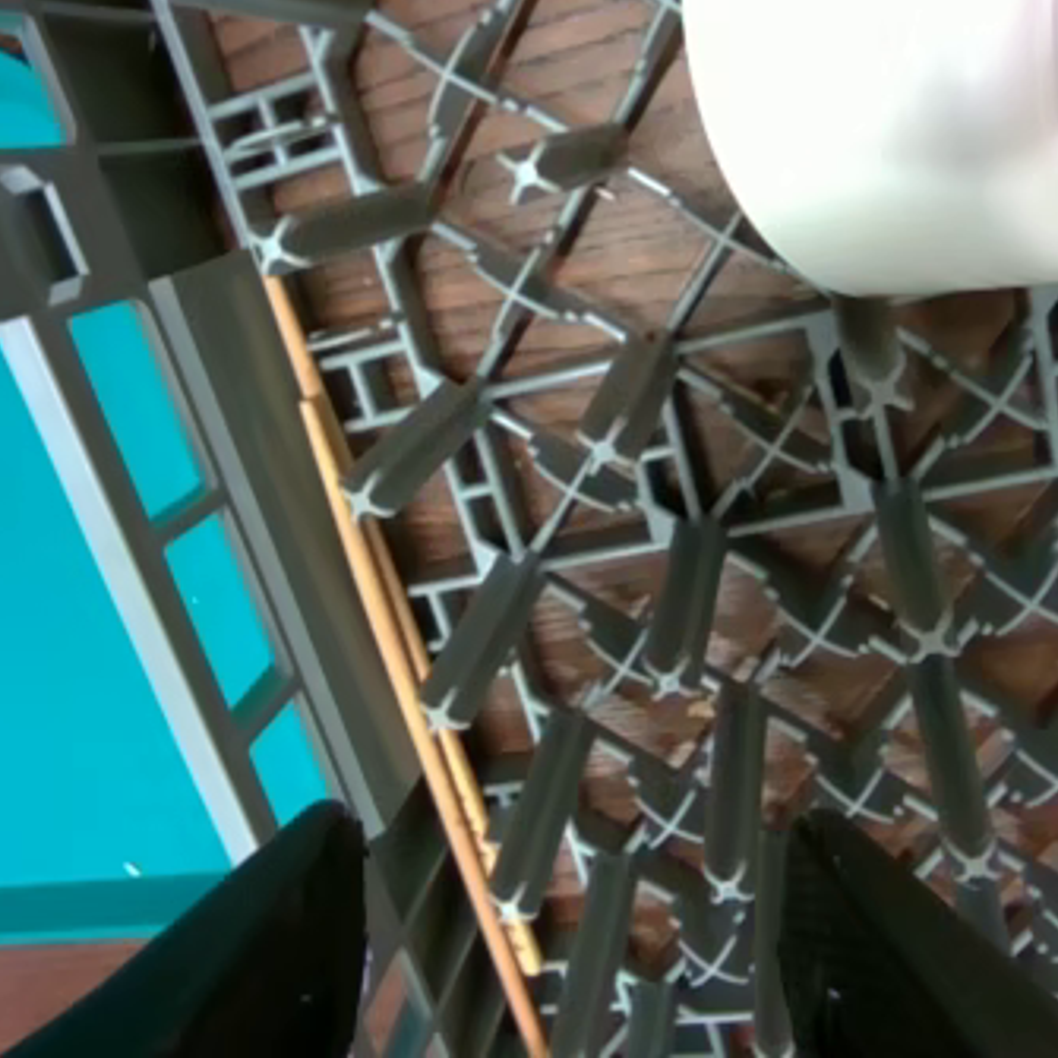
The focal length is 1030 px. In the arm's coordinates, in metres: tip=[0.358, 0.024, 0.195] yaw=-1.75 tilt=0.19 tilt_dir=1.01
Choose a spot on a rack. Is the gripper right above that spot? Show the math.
Rack: pixel (45, 238)
Spot straight below the gripper: (700, 373)
Offset right in the picture ≈ -0.136 m
Offset up in the picture ≈ 0.038 m
Picture right, in the arm's axes = (cos(yaw), sin(yaw)) = (cos(-1.75), sin(-1.75)) = (-0.178, -0.984)
Picture up, in the arm's axes = (-sin(yaw), cos(yaw)) = (0.984, -0.178)
Move = offset right × picture right + offset up × picture up = -0.136 × (-0.178, -0.984) + 0.038 × (0.984, -0.178) = (0.062, 0.127) m
New position = tip + move = (0.358, 0.024) + (0.062, 0.127) = (0.420, 0.151) m
Length of the move = √(0.062² + 0.127²) = 0.141 m
Lined up (within 0.02 m)? 0.141 ≥ 0.02, so no
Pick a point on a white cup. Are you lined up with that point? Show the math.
White cup: pixel (958, 80)
Spot straight below the gripper: (700, 373)
Offset right in the picture ≈ 0.037 m
Offset up in the picture ≈ 0.070 m
Picture right, in the arm's axes = (cos(yaw), sin(yaw)) = (cos(-1.75), sin(-1.75)) = (-0.178, -0.984)
Picture up, in the arm's axes = (-sin(yaw), cos(yaw)) = (0.984, -0.178)
Move = offset right × picture right + offset up × picture up = 0.037 × (-0.178, -0.984) + 0.070 × (0.984, -0.178) = (0.062, -0.049) m
New position = tip + move = (0.358, 0.024) + (0.062, -0.049) = (0.420, -0.025) m
Length of the move = √(0.062² + (-0.049)²) = 0.079 m
Lined up (within 0.02 m)? 0.079 ≥ 0.02, so no
